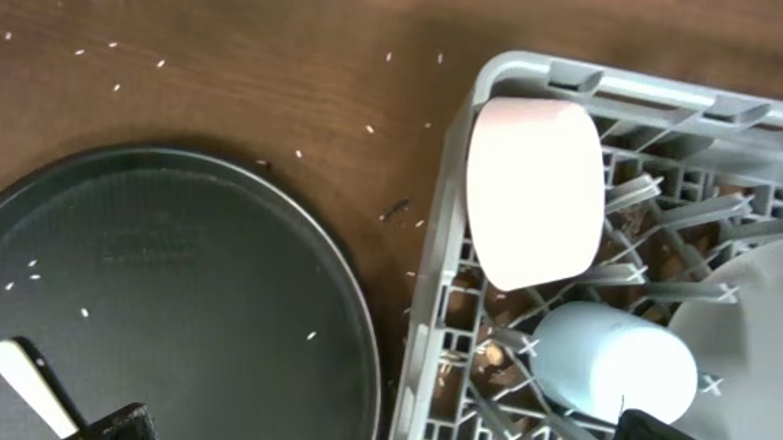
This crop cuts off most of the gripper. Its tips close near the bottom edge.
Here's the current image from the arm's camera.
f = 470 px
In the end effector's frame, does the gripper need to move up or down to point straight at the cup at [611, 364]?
down
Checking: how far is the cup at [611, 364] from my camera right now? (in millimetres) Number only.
252
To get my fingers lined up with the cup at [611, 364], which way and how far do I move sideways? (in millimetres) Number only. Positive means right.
+125
